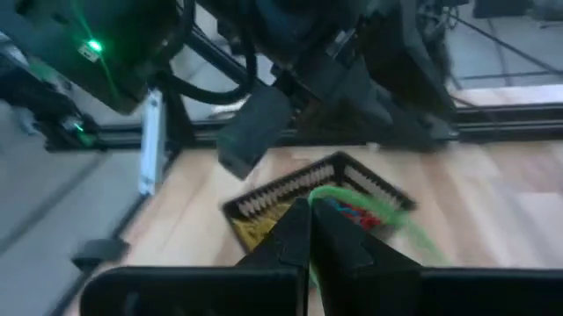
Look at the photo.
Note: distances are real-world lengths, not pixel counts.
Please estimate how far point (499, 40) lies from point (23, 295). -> 3951 mm
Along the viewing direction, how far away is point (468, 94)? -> 516 mm
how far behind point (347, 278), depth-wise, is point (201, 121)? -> 451 mm
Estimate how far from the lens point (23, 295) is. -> 290 mm
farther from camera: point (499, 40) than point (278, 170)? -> yes
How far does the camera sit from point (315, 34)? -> 142 mm
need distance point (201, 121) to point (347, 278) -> 488 mm
